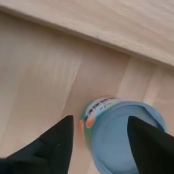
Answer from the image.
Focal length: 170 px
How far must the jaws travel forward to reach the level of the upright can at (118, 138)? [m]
The upright can at (118, 138) is 0.021 m ahead.
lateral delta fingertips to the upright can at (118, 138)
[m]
Looks like 0.016 m right.
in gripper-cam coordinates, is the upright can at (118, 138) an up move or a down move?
Shift down, then it points at the upright can at (118, 138).
